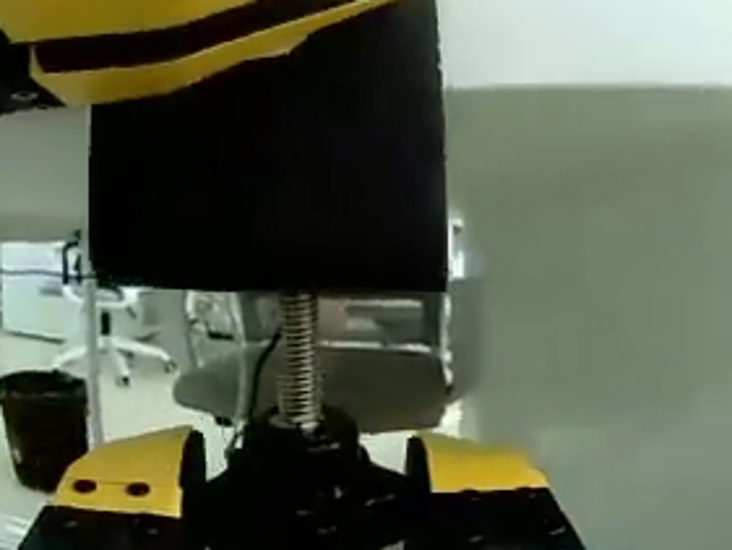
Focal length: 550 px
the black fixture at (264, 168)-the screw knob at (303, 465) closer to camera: The black fixture.
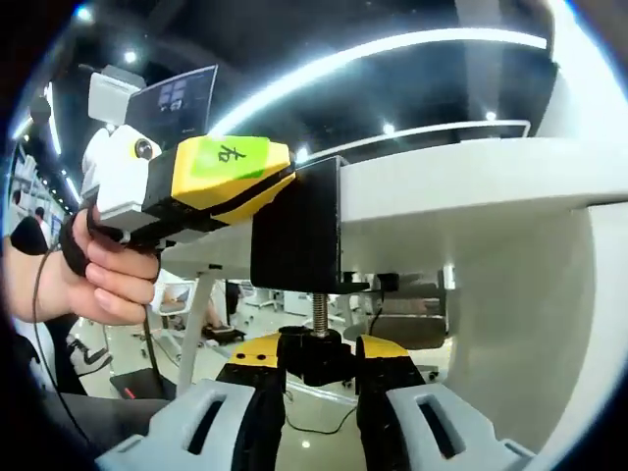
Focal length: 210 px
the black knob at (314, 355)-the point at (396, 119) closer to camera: The black knob at (314, 355).
